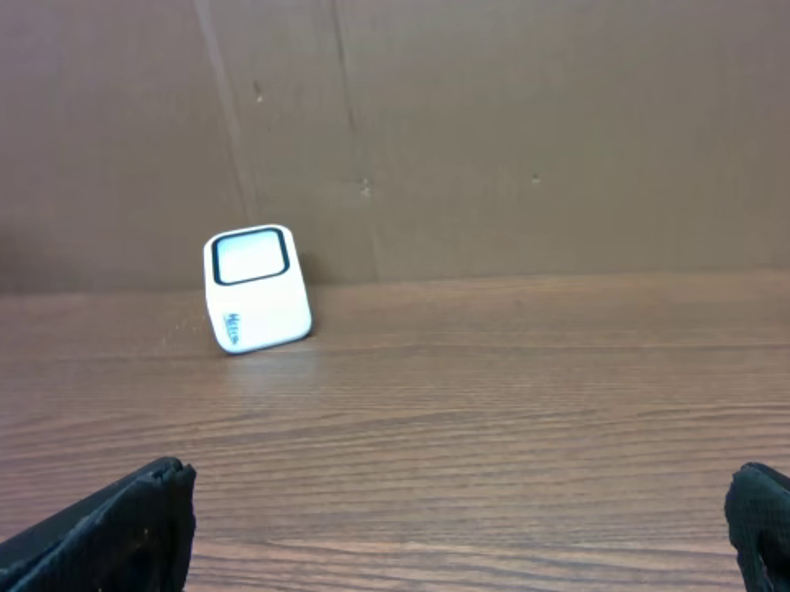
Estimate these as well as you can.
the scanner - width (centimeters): 9.0
